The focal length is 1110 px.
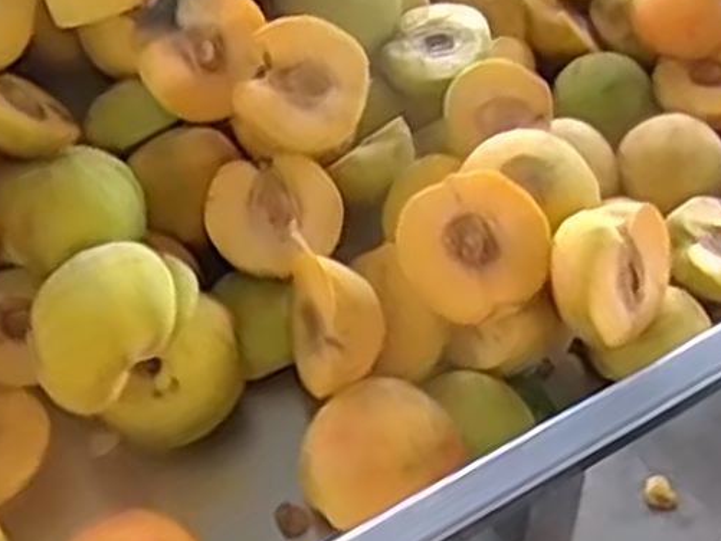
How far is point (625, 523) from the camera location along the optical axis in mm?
912

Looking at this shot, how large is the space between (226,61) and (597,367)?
0.237 metres

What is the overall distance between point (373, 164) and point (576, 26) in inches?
7.06

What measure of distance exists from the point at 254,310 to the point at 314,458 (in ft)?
0.281

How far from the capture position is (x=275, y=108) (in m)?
0.530

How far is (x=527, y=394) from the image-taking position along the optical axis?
0.522m

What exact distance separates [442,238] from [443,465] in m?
0.098

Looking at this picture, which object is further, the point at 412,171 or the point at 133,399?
the point at 412,171

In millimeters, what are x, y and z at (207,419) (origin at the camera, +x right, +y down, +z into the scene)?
(-68, 67, 515)

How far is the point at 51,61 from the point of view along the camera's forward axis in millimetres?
586

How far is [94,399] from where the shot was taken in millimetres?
477

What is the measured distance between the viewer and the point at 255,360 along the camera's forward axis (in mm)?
526

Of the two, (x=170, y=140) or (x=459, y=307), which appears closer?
(x=459, y=307)

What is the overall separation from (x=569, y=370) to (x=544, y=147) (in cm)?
11.1

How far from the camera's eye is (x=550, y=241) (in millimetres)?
488

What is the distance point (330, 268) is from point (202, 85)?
5.02 inches

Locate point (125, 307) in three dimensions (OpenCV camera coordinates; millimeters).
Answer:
(-95, 15, 466)

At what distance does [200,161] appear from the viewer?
0.539 meters

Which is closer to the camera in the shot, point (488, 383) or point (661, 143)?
point (488, 383)

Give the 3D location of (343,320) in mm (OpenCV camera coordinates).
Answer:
(-7, 21, 479)

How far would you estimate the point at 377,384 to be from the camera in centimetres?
49.0
